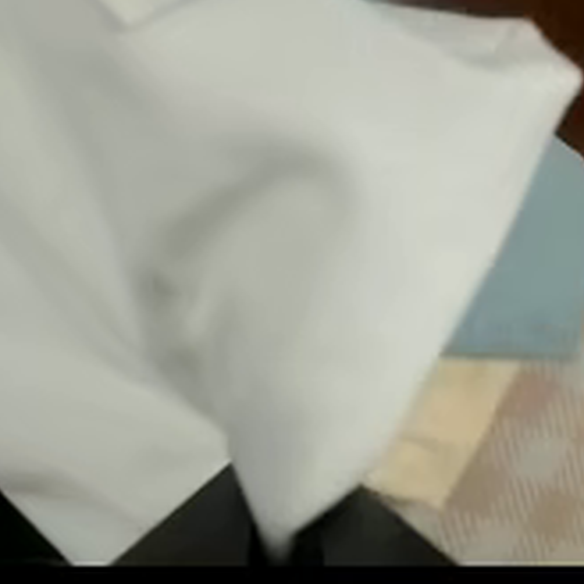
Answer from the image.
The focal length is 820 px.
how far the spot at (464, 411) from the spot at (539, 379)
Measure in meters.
0.060 metres
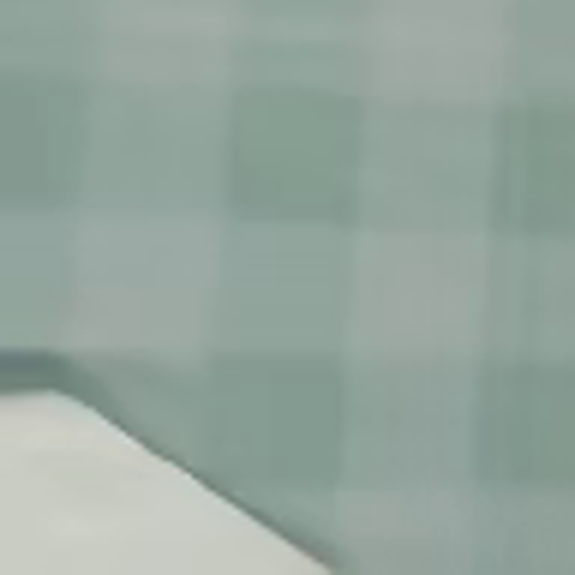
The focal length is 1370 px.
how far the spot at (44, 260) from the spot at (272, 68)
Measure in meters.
0.089 metres
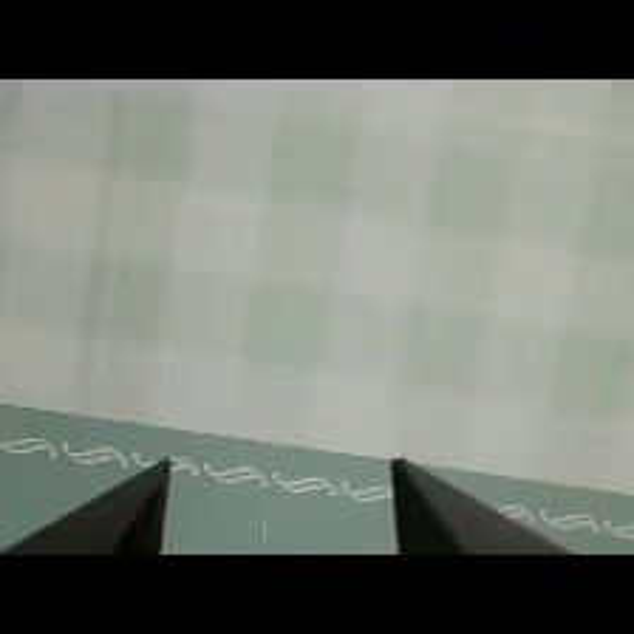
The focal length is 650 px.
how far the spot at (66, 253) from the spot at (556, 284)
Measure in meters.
0.248 metres
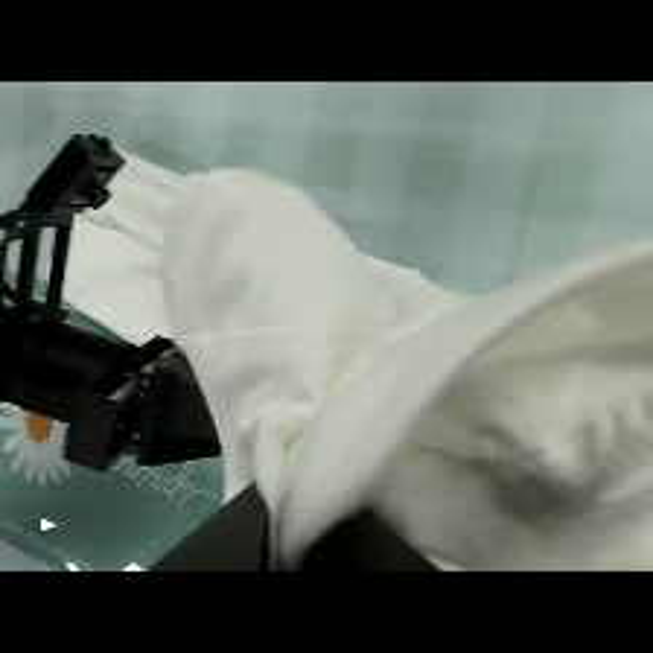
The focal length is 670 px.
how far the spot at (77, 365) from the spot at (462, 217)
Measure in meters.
0.257 metres
